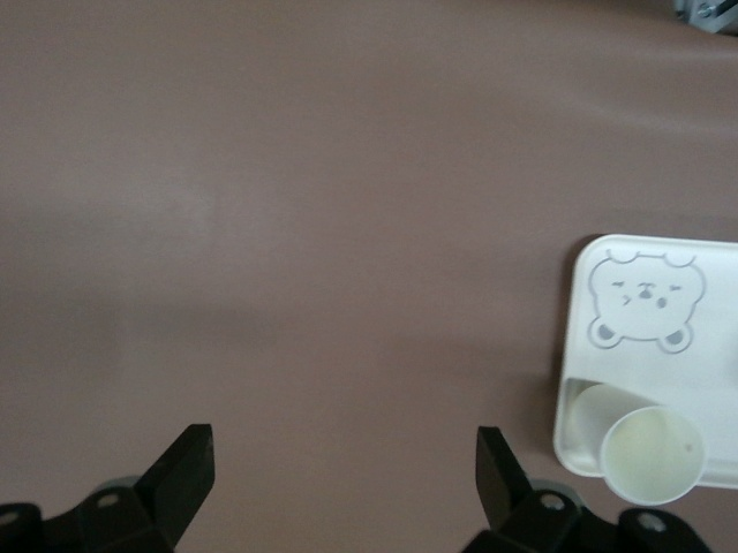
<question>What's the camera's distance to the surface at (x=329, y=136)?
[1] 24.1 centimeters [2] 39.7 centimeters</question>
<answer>[2]</answer>
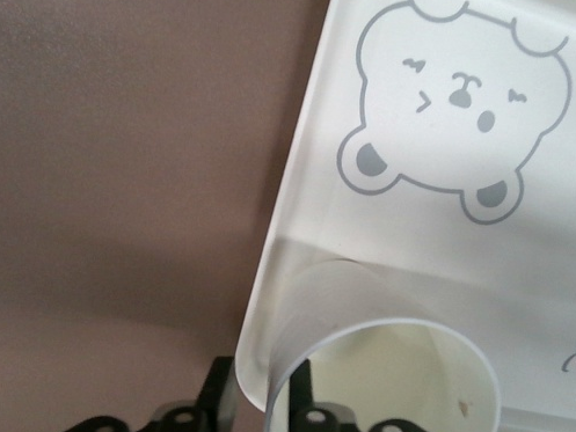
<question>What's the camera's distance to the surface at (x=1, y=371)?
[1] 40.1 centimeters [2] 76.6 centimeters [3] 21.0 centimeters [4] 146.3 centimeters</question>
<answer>[3]</answer>
